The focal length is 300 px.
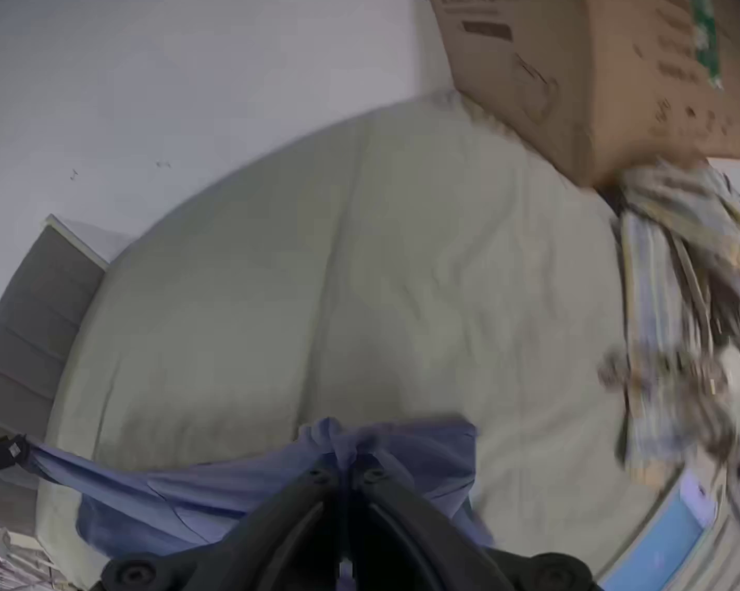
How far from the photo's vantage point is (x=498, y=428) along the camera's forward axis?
0.224 m

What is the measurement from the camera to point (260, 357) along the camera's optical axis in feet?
1.147

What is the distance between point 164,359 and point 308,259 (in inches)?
12.05

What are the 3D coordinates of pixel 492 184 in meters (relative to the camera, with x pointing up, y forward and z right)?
(0.171, 0.412, 0.186)

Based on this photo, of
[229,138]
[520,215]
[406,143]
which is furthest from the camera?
[229,138]

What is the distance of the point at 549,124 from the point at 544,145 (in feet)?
0.149

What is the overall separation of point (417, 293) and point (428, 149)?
13.83 inches

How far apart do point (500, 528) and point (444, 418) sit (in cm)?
11.1

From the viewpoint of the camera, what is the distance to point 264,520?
0.183ft

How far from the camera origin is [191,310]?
0.466 meters

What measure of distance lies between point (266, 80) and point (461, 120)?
0.540m

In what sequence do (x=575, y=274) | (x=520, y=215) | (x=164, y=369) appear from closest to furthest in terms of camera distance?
1. (x=575, y=274)
2. (x=520, y=215)
3. (x=164, y=369)

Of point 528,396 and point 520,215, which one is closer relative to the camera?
point 528,396

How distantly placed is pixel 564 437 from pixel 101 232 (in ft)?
4.908

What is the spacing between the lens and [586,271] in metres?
0.284

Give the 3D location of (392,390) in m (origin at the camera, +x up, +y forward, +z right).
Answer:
(-0.091, 0.274, 0.023)

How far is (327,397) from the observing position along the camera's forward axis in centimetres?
29.0

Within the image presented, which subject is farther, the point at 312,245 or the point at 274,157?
the point at 274,157

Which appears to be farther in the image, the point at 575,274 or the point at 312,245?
the point at 312,245

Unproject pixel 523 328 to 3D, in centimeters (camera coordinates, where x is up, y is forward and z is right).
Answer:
(-2.9, 27.0, 15.4)

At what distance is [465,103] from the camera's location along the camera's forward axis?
0.643 metres

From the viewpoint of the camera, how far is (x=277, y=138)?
2.662 ft

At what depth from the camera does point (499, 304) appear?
0.295 meters
